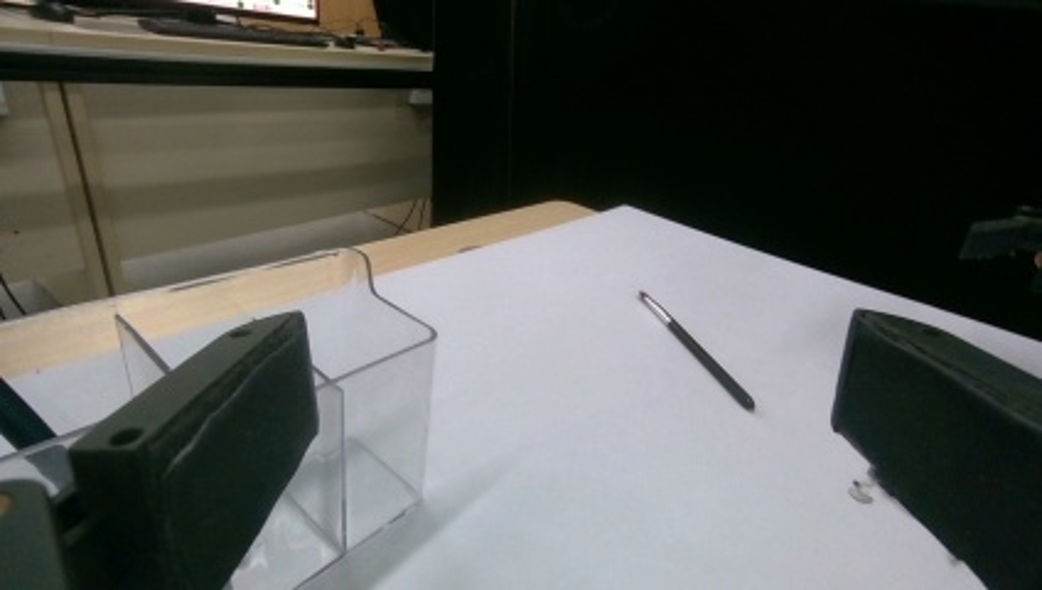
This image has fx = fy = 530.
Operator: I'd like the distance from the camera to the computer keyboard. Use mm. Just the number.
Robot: 1315
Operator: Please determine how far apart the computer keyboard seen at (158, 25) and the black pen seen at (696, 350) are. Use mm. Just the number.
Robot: 1561
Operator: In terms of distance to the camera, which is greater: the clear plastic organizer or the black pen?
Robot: black pen
